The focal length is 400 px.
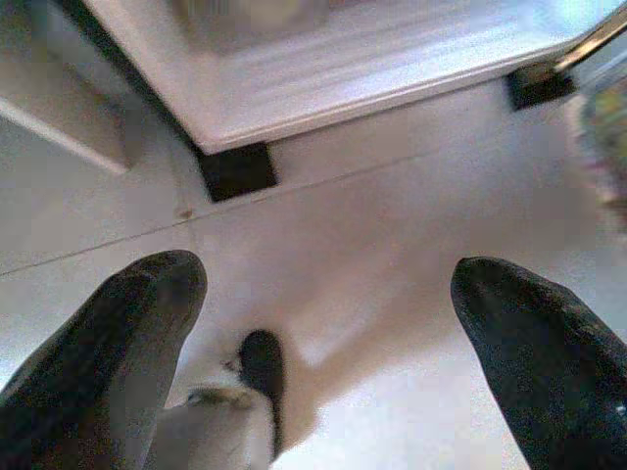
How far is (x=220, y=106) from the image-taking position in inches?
22.08

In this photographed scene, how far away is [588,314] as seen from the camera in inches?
2.63

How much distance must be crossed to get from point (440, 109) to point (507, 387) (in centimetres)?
65.1

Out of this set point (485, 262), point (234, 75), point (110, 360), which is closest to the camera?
point (110, 360)

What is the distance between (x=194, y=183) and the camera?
0.65m

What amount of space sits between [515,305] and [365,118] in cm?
61.7

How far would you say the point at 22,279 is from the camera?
24.92 inches

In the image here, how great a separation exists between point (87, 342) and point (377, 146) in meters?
0.63

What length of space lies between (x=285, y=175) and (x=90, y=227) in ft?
1.07

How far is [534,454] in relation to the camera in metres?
0.07

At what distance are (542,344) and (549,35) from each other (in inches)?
26.02

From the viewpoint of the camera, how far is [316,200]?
645 mm

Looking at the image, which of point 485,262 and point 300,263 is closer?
point 485,262

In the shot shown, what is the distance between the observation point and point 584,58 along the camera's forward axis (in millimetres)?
603

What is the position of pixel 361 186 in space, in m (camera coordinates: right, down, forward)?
(0.080, -0.073, 0.649)

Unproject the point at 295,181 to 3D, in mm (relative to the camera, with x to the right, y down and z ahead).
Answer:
(-27, -81, 647)

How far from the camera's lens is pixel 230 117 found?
563 mm

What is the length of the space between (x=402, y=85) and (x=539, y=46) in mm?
208

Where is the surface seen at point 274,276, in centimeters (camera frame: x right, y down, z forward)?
(-6.0, 7.3, 63.2)

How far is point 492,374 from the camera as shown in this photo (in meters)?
0.09

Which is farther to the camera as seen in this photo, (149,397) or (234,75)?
(234,75)

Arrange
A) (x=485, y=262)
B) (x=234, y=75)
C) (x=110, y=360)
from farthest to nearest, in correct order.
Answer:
(x=234, y=75) → (x=485, y=262) → (x=110, y=360)

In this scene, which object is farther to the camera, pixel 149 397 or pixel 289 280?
pixel 289 280
